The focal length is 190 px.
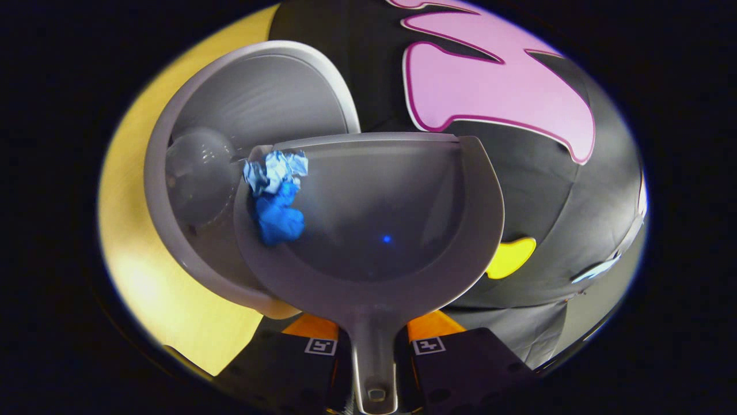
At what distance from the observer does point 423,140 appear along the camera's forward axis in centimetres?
14.6

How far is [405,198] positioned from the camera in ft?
0.48

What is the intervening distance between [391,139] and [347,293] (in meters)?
0.14

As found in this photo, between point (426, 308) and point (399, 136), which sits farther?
point (399, 136)

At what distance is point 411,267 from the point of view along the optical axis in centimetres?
13.6

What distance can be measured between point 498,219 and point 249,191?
18.7 cm

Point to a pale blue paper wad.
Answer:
(275, 169)

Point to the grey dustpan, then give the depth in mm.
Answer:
(380,230), 145 mm

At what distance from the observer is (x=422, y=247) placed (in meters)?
0.14

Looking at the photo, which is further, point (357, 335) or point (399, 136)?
point (399, 136)

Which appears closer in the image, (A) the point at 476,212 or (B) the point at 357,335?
(B) the point at 357,335

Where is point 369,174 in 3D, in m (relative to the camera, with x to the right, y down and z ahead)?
(0.000, -0.034, 0.147)

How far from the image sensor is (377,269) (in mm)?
137

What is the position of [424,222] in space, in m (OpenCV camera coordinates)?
(0.044, 0.010, 0.143)

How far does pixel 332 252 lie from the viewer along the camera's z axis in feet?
0.46

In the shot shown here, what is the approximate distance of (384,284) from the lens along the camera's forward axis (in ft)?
0.42

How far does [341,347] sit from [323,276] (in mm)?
75

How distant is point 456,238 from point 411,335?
0.305 feet

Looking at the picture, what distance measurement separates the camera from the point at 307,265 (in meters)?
0.14
